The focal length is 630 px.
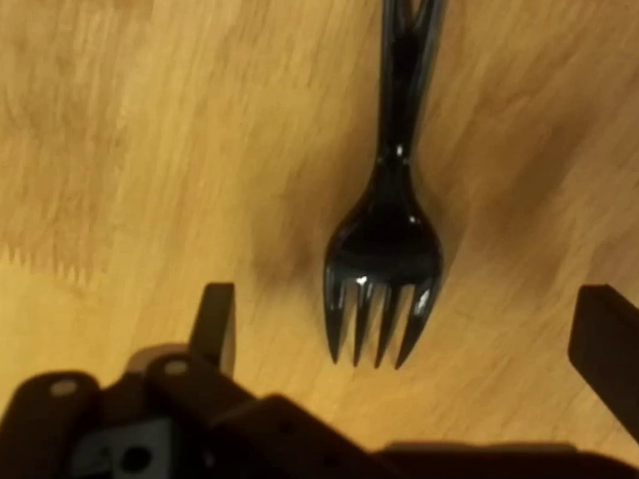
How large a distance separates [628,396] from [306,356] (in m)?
0.085

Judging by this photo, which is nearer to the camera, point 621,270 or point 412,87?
point 412,87

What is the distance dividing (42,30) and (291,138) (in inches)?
2.49

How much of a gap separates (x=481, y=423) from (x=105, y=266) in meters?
0.122

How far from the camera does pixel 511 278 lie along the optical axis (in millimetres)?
170

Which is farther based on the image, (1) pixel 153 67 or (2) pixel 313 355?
(2) pixel 313 355

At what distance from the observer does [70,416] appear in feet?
0.321

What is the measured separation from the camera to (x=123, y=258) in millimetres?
173

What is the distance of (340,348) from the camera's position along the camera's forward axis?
0.601ft

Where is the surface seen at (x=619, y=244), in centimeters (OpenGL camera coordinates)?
(7.5, -0.1, -16.4)

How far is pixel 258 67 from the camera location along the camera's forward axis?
145 mm

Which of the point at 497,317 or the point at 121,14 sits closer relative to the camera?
the point at 121,14

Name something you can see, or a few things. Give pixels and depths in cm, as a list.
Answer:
- fork [384, 237]: 15.2 cm

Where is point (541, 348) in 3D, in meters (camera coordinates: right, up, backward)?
(0.062, -0.031, -0.181)

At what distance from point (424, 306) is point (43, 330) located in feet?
0.375

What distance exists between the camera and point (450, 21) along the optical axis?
0.139 m

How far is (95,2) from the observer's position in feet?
0.458

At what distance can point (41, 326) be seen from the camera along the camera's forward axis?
0.187m
